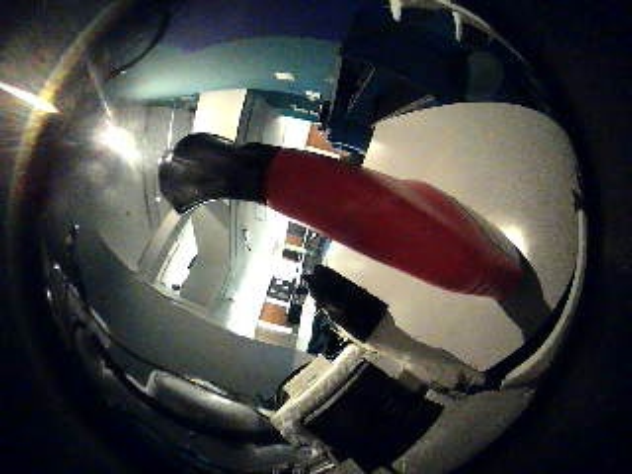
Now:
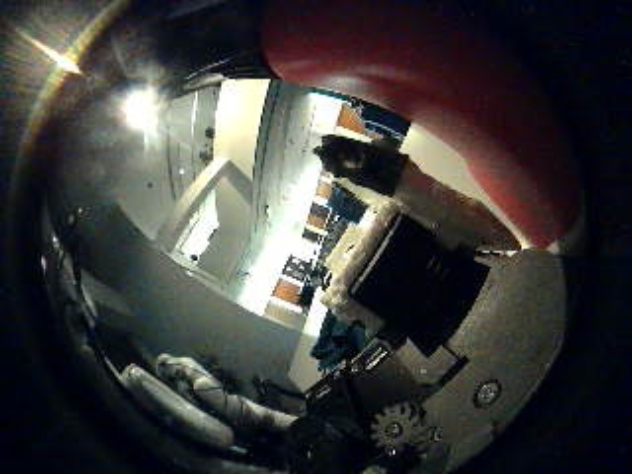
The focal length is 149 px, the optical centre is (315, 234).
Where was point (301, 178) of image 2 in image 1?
hidden
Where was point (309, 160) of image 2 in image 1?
hidden
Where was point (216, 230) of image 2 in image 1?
[195, 257]
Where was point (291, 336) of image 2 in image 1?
[283, 355]
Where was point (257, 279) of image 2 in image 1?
[242, 304]
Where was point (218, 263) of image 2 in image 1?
[201, 292]
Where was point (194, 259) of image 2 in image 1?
[177, 289]
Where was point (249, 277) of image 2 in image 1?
[233, 303]
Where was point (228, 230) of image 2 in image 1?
[208, 257]
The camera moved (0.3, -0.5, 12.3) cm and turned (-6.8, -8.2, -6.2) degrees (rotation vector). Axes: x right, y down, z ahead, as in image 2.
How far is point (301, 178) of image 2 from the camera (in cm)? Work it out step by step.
In image 1: hidden, so can't triangulate
Depth ~ 647.4 cm
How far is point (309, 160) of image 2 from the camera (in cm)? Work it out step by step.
In image 1: hidden, so can't triangulate
Depth ~ 620.6 cm
